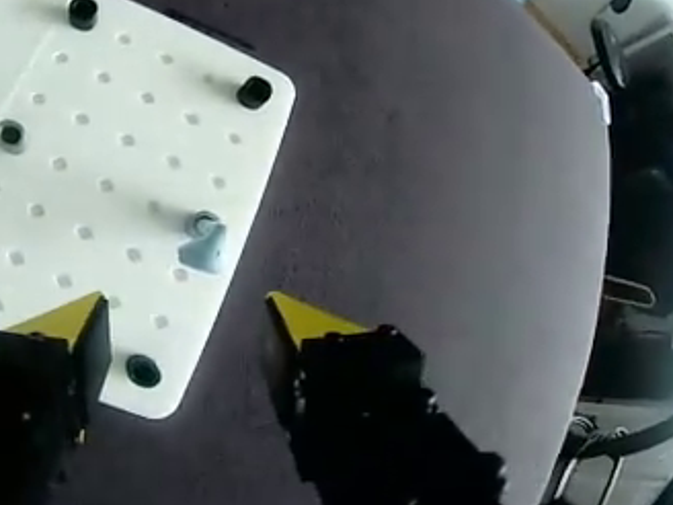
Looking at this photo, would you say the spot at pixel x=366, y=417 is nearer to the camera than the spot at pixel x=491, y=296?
Yes.
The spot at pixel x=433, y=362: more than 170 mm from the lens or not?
Yes.
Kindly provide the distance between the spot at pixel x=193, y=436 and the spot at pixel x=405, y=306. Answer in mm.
~121 mm.
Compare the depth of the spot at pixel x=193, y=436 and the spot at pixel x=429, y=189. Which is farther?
The spot at pixel x=429, y=189.
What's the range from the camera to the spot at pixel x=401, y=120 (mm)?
~232 mm.
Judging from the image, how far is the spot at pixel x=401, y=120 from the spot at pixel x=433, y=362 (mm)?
~136 mm.
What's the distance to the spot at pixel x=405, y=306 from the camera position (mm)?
~229 mm.
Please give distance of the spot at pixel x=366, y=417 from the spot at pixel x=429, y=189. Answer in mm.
~182 mm.
